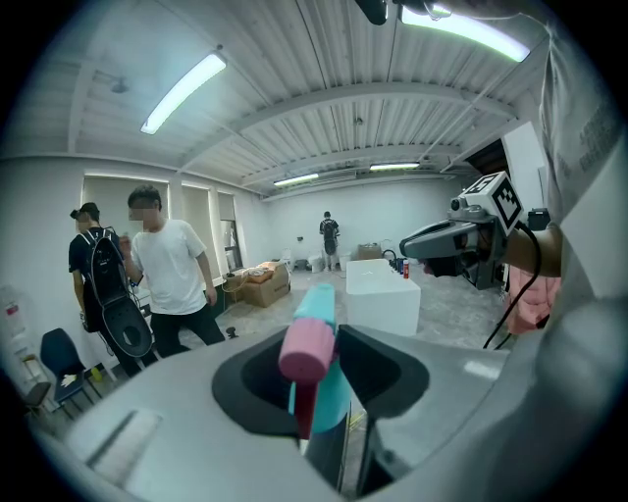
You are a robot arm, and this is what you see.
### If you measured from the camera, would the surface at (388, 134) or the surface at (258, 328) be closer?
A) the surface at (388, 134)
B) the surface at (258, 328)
B) the surface at (258, 328)

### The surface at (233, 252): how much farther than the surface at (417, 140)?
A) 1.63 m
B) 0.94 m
A) 1.63 m

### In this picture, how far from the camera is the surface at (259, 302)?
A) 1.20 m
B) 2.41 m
B) 2.41 m

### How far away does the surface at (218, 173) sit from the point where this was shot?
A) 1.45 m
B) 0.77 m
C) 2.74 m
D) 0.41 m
C) 2.74 m

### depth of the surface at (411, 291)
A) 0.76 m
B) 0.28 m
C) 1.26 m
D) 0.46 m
C) 1.26 m

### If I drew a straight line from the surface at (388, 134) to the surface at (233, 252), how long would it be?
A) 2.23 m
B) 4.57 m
B) 4.57 m

